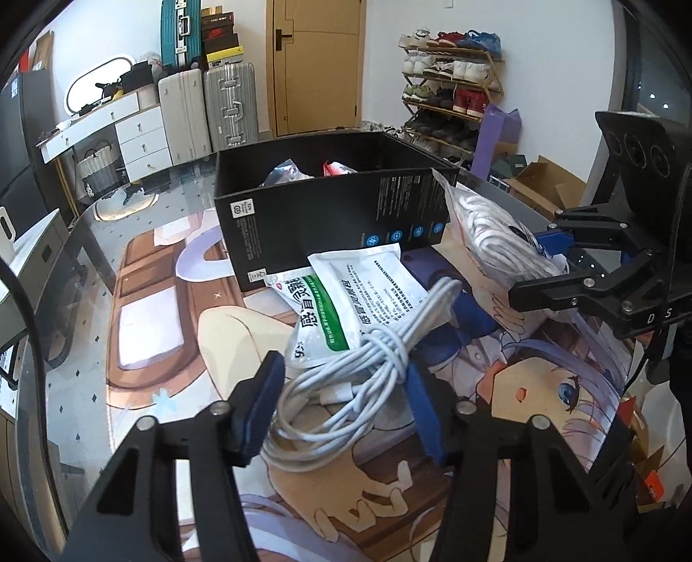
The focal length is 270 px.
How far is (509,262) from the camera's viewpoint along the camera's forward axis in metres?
0.119

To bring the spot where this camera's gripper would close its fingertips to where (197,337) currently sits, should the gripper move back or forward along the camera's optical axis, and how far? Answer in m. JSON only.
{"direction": "forward", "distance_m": 0.020}

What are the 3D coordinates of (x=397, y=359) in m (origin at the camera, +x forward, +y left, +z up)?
(0.108, -0.022, -0.030)

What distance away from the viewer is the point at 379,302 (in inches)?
6.31

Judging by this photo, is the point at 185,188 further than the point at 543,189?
Yes

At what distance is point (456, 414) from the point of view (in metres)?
0.071

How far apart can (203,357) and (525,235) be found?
0.683ft

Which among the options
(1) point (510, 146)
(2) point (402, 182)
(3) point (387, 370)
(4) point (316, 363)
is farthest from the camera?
(1) point (510, 146)

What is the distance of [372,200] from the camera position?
0.558 feet

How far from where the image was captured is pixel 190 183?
55.37 inches

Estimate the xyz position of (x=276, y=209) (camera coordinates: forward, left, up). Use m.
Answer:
(0.147, 0.040, 0.046)

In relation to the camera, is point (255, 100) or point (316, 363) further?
point (255, 100)

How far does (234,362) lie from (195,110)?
1842 millimetres

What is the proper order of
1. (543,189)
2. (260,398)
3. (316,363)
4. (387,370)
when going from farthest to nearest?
1. (543,189)
2. (316,363)
3. (387,370)
4. (260,398)

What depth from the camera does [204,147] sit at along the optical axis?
56.91 inches

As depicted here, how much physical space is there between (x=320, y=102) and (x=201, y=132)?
1.225 metres

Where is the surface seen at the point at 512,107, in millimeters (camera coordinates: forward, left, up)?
(1056, -986, 1058)

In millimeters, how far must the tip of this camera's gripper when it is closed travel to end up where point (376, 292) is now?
52

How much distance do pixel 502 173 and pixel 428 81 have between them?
3.028 ft

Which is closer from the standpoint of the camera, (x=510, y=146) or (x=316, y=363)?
(x=316, y=363)

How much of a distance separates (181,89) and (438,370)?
6.314 ft

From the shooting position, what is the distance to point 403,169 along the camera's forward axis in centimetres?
16.3

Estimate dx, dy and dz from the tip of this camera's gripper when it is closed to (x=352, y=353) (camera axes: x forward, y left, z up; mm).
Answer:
(-10, -4, 4)

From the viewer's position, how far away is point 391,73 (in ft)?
5.700

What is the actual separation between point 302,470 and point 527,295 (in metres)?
0.146

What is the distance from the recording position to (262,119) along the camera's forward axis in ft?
6.317

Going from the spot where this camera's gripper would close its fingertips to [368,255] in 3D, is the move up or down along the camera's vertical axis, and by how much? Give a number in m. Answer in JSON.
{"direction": "up", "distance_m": 0.058}
